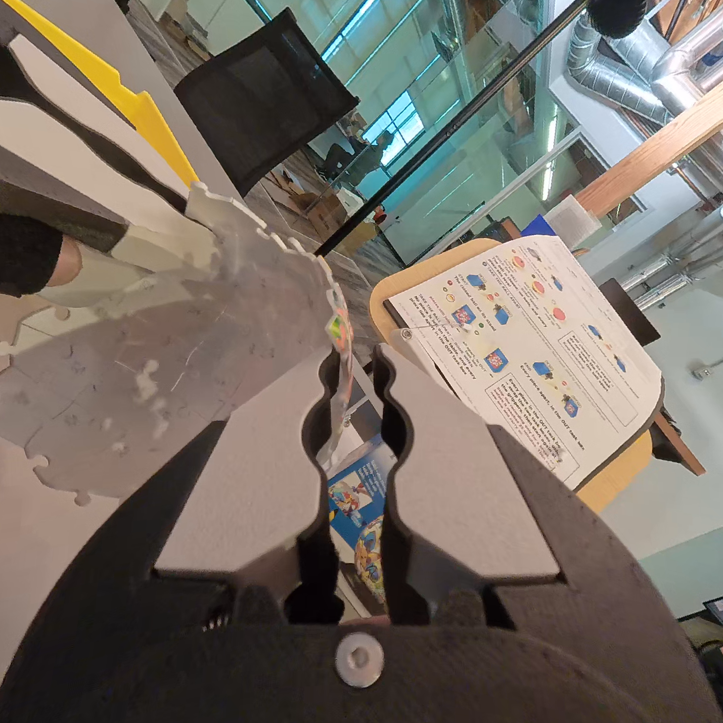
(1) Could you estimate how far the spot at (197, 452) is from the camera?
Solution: I'd say 0.084 m.
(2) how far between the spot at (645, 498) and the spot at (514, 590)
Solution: It's about 5.013 m.
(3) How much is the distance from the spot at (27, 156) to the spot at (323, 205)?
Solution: ~4.357 m
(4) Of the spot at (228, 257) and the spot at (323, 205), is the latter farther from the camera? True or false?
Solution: true
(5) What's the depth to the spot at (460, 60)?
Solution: It's roughly 3.817 m from the lens.
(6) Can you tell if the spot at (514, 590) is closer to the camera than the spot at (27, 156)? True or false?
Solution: true
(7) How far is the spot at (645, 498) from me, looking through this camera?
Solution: Its depth is about 3.960 m.
